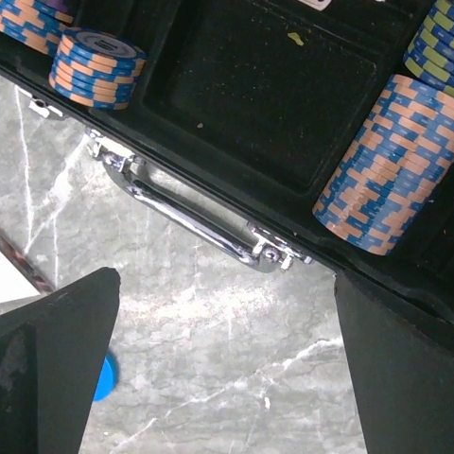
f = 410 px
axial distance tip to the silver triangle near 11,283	6.7 centimetres
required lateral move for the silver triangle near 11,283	left
